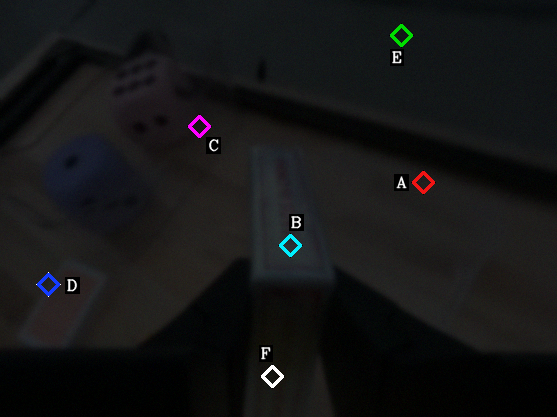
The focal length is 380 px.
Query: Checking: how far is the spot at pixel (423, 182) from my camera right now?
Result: ~14.1 inches.
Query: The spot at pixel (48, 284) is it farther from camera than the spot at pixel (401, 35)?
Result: Nope.
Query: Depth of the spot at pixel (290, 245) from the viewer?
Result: ~3.6 inches.
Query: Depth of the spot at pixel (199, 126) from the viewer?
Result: ~18.7 inches.
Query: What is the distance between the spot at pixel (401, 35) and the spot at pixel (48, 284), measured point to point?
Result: ~72.1 inches.
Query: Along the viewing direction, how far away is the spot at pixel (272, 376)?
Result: ~3.9 inches.
